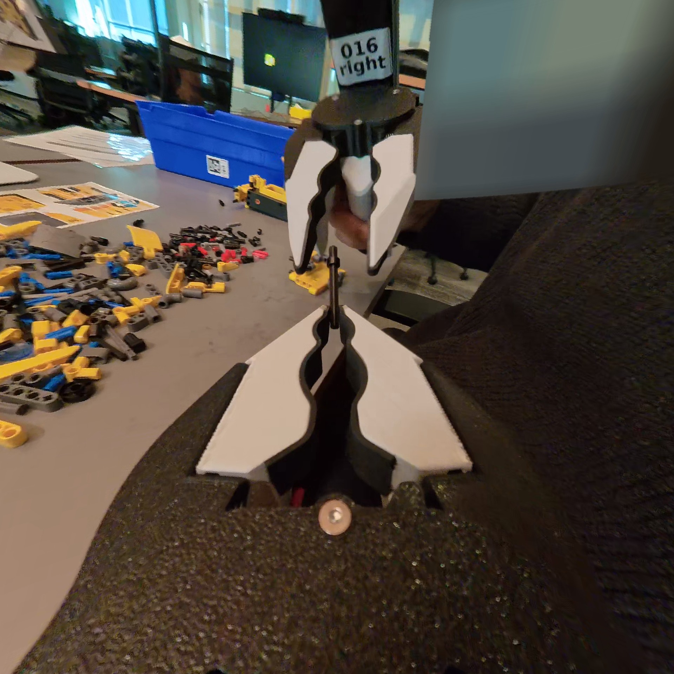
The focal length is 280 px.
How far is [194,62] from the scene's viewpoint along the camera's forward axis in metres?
1.647

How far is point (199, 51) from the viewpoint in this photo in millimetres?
1629

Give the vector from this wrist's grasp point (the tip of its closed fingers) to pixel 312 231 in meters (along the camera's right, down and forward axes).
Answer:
(-0.014, -0.047, 0.011)

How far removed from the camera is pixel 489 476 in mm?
63

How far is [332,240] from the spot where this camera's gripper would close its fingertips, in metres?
0.322

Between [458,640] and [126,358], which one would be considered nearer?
[458,640]

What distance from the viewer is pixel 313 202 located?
0.165 m

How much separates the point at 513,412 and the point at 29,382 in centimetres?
26.7

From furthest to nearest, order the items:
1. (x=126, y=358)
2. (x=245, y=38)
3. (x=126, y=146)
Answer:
(x=245, y=38) > (x=126, y=146) > (x=126, y=358)

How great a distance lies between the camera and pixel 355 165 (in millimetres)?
206

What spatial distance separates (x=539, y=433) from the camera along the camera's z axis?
14.0 cm

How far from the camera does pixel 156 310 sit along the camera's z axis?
0.228m

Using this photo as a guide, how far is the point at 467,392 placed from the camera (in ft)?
0.589

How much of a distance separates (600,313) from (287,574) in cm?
17.7

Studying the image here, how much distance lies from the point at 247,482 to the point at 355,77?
10.31 inches

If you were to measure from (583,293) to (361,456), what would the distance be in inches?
6.28

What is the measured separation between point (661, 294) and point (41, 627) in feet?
0.888

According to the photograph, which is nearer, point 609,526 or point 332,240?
point 609,526

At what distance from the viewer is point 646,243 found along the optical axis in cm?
13.5

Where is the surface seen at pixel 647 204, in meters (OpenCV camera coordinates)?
(0.154, -0.066, 0.140)

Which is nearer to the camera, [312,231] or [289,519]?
[289,519]

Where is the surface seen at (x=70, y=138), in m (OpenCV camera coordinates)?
(-0.563, -0.418, 0.596)

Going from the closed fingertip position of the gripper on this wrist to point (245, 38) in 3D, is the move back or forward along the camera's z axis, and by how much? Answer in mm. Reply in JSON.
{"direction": "forward", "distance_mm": 4717}

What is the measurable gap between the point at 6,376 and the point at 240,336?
0.130 metres

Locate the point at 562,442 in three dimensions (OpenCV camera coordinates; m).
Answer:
(0.106, 0.050, 0.132)

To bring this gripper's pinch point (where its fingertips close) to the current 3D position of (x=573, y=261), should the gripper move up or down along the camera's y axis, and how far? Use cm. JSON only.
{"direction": "up", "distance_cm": 3.0}

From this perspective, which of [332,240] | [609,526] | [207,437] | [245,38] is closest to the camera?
[207,437]
